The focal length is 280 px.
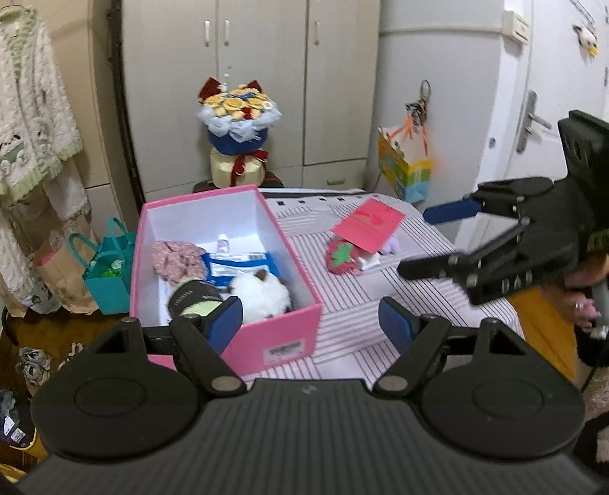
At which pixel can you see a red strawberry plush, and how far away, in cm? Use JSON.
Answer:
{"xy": [343, 259], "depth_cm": 47.8}

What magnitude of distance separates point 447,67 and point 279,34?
63.6 cm

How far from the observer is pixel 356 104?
1.200m

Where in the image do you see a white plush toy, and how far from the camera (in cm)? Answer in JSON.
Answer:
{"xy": [263, 293], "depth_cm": 34.3}

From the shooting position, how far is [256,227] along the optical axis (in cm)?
54.6

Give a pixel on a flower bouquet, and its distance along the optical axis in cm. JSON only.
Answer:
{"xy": [238, 130], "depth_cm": 78.9}

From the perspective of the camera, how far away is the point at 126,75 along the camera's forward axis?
0.752 metres

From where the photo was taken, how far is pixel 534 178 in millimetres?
195

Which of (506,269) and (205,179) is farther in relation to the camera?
(205,179)

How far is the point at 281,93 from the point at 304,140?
9.55 inches

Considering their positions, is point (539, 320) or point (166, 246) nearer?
point (166, 246)

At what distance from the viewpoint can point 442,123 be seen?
875mm

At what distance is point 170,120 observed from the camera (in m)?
0.926

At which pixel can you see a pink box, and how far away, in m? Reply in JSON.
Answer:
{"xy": [289, 324], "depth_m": 0.286}

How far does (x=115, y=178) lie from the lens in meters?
1.064

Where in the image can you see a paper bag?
[61,274]

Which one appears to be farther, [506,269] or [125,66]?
[125,66]

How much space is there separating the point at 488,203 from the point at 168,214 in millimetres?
475

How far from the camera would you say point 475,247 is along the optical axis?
0.967 metres

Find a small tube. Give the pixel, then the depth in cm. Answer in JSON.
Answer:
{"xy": [223, 242], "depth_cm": 50.8}

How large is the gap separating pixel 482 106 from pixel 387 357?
0.778m

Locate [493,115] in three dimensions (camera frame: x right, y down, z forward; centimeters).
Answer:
(55.6, -35.8, 65.9)

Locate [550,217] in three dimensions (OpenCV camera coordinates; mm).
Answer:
(170, -12, 144)
